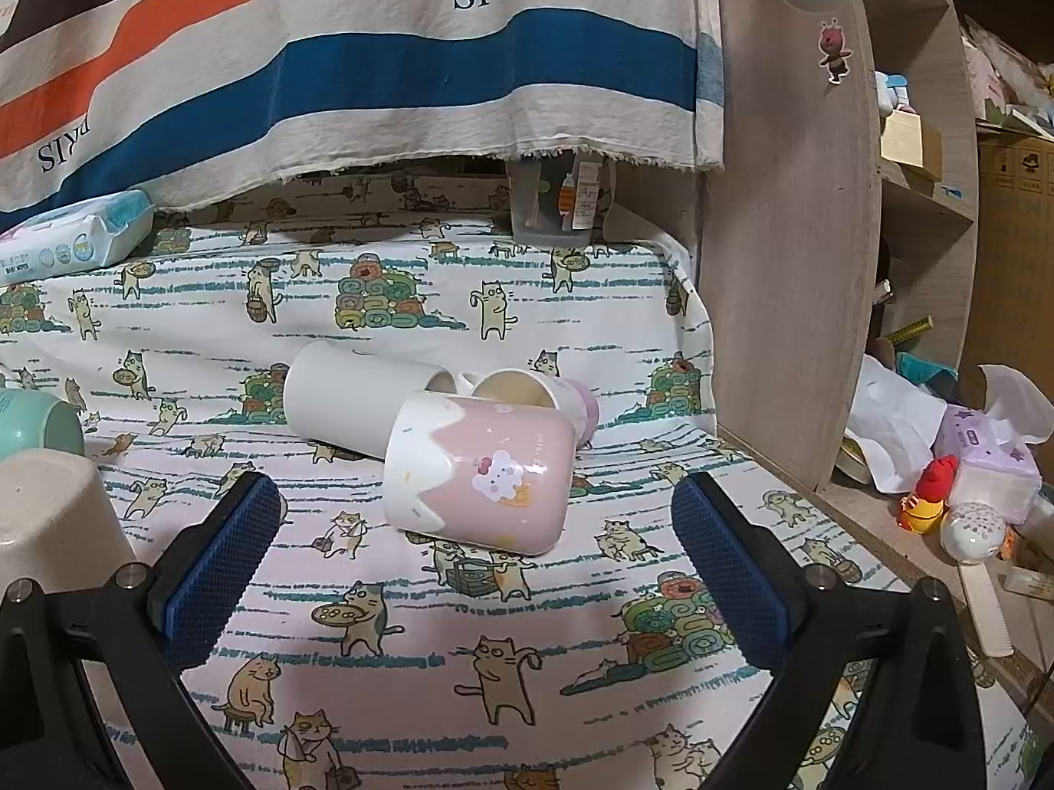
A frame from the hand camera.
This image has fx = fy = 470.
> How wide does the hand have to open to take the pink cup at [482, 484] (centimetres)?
Roughly 9.2 cm.
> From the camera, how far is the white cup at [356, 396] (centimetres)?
Roughly 32.0 cm.
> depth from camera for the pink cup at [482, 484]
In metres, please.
Roughly 0.220 m.
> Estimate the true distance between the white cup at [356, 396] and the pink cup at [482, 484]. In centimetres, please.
Roughly 13.6 cm.
